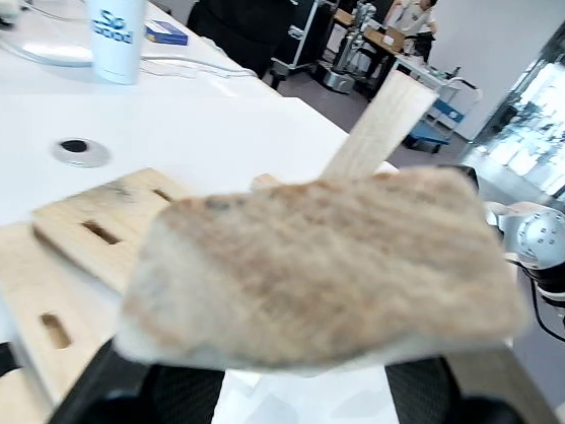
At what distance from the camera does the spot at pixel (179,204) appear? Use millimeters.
approx. 69 mm
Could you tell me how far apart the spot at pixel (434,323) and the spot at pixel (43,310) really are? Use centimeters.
approx. 26.6 cm
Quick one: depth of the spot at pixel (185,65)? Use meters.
approx. 0.752 m
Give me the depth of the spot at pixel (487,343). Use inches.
approx. 2.0 in
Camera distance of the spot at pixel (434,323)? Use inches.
approx. 2.0 in
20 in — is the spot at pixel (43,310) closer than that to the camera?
yes
